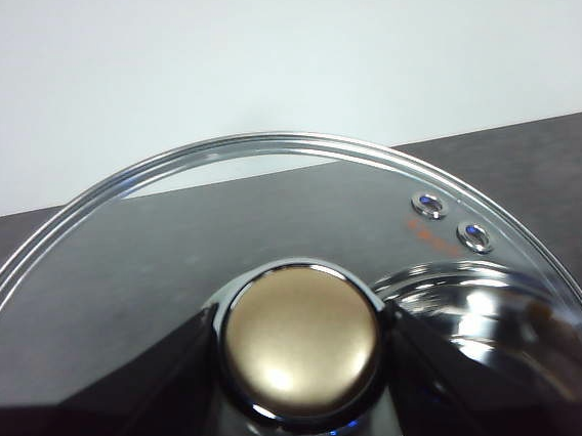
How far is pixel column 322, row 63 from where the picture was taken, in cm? 77.3
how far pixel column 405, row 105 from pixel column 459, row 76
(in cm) 10.6
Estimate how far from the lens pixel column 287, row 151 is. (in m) 0.220
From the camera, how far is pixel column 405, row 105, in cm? 84.3
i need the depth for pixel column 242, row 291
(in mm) 112
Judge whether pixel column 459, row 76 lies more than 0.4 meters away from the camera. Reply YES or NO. YES.
